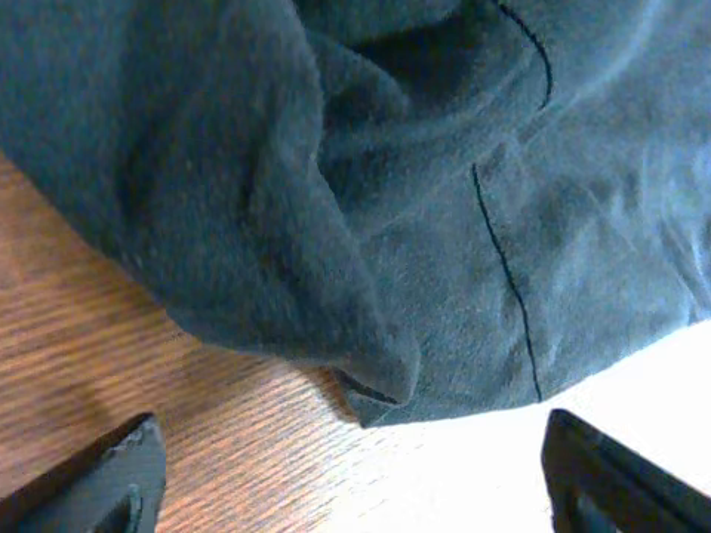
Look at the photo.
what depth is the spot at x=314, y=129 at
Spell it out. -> eight centimetres
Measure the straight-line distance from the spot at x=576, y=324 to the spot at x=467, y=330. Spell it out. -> four centimetres
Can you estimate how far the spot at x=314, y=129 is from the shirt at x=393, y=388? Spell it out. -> six centimetres
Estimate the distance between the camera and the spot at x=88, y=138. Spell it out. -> nine centimetres
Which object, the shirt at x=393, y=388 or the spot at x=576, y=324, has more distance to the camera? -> the spot at x=576, y=324
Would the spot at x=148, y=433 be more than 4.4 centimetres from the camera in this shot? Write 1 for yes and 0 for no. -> 1
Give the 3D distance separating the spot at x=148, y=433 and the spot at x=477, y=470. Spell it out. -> eleven centimetres
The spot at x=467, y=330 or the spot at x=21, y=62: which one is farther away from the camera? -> the spot at x=467, y=330
